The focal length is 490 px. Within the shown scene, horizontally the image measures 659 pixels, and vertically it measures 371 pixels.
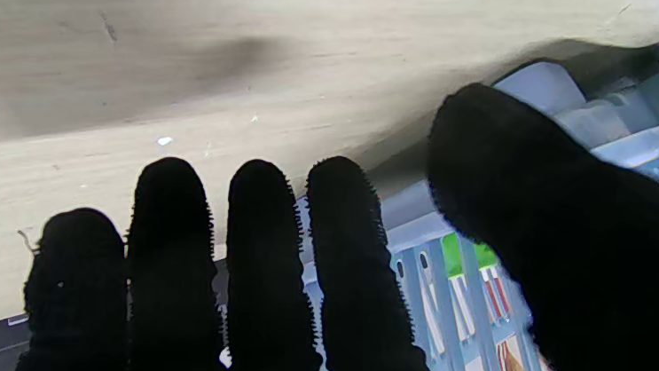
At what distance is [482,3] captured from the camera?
0.182 m

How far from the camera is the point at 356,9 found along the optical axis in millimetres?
152

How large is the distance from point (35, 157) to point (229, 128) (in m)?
0.075

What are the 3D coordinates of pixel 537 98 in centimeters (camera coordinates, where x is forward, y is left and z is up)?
(26.8, -10.3, 4.4)

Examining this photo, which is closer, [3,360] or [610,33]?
[610,33]

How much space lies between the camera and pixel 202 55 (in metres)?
0.141

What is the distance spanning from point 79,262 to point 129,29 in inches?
2.40

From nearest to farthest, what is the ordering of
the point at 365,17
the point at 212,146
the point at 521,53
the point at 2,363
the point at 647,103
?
the point at 365,17, the point at 212,146, the point at 521,53, the point at 647,103, the point at 2,363

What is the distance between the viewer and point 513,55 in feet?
0.811

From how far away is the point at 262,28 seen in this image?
0.141 m

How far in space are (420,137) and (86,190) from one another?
0.213 meters

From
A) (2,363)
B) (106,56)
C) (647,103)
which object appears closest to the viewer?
(106,56)

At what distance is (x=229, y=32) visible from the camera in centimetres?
13.5

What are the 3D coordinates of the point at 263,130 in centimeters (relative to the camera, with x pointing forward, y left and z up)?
(21.6, 3.0, 2.4)

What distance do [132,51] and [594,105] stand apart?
0.241m

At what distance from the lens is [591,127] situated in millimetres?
257

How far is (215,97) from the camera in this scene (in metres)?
0.168

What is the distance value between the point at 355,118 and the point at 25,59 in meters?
0.162

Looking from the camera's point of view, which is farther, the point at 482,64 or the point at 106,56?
the point at 482,64

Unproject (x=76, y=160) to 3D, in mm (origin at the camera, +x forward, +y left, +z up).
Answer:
(170, 94, 10)

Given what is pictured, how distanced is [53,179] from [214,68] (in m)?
0.085

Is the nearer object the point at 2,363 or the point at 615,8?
the point at 615,8

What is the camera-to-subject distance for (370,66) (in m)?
0.196
